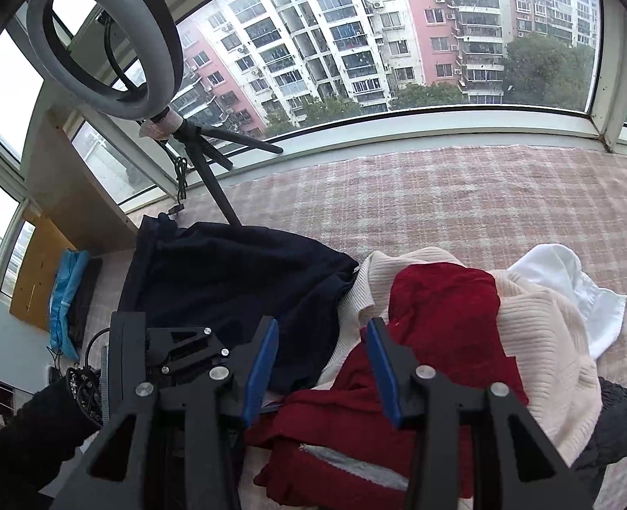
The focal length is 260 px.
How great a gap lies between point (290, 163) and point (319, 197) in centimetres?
11.2

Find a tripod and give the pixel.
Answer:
(208, 175)

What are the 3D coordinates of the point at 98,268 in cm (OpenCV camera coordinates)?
(-63.7, 3.9, 57.7)

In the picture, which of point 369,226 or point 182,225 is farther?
point 182,225

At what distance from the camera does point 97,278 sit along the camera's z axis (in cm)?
55.7

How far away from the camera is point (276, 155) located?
44.6 cm

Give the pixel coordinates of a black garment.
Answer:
(617, 418)

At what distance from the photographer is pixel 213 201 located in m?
0.486

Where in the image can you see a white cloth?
(575,287)

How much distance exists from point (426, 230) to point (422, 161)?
0.390 feet

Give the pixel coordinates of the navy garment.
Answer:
[236,287]

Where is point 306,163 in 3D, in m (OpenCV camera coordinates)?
(-0.013, -0.155, 0.426)

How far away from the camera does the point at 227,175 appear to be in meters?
0.497

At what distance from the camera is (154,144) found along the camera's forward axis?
44.9 centimetres

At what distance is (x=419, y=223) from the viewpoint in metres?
0.296

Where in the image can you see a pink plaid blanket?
[469,197]

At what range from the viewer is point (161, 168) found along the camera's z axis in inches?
18.88

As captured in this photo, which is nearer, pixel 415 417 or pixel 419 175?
pixel 415 417

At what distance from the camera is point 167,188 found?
0.517 metres

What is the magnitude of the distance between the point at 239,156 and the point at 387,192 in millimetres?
314

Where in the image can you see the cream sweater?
(545, 346)

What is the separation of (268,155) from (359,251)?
0.269 m
